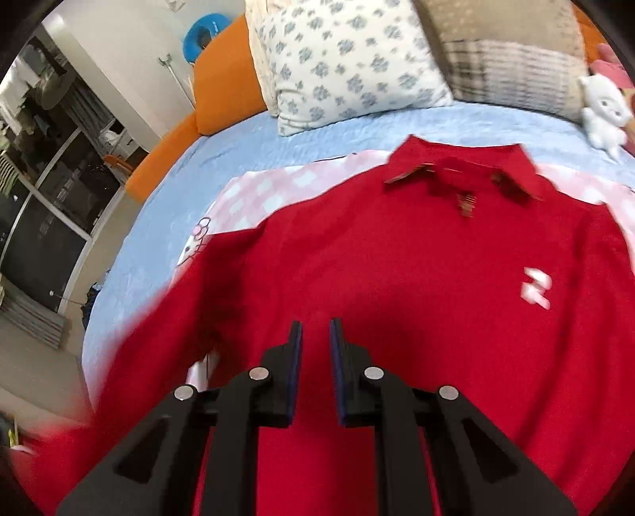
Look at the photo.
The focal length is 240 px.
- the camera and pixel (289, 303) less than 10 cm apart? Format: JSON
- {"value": false}
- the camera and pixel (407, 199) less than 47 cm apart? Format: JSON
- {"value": true}
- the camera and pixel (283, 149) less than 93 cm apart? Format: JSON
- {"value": true}
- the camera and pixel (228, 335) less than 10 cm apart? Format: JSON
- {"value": false}
